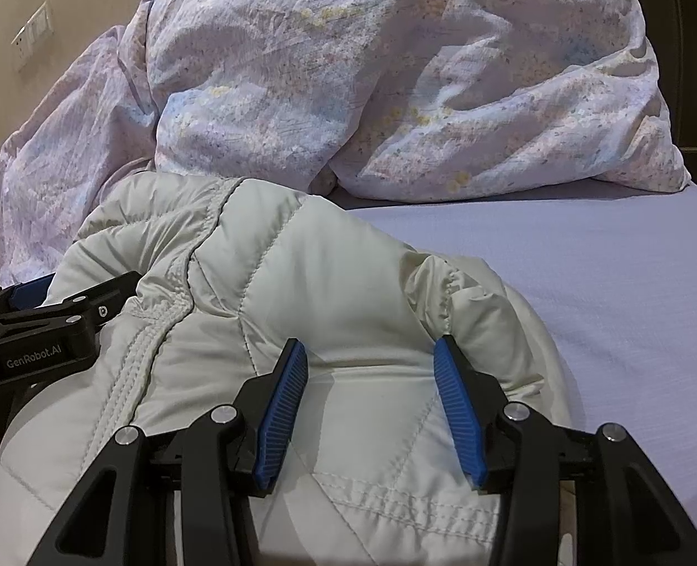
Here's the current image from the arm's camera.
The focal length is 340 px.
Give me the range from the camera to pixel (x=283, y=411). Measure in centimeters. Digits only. 8.9
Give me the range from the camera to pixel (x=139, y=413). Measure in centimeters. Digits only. 9.9
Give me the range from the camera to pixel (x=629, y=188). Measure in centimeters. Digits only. 23.7
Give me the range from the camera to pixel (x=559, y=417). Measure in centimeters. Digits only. 9.0
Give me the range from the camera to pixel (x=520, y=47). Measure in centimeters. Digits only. 21.1
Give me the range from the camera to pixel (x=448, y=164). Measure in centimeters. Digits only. 26.1
